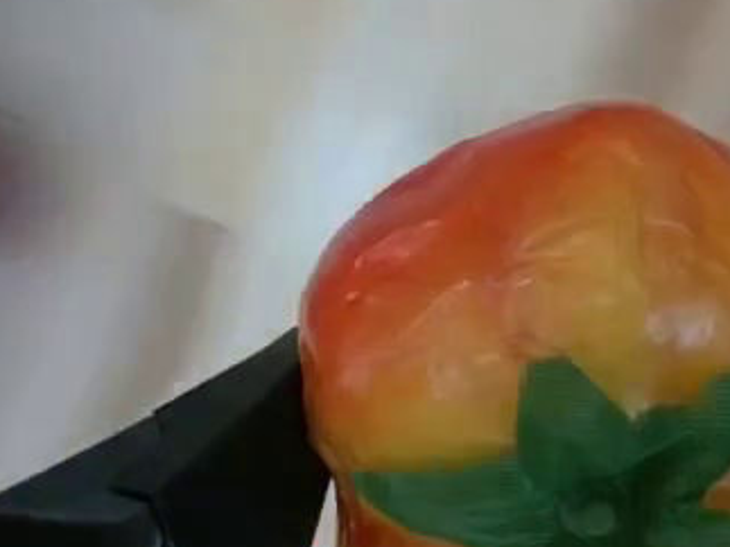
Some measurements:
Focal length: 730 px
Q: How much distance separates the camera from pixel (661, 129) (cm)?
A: 7.3 centimetres
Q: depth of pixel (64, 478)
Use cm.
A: 7.1 centimetres
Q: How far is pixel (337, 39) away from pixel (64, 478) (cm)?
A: 21.8 centimetres
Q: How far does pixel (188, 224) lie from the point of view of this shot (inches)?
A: 11.0 inches
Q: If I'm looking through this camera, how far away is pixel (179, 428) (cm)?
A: 7.9 centimetres
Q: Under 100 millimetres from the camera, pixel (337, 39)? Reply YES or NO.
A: NO
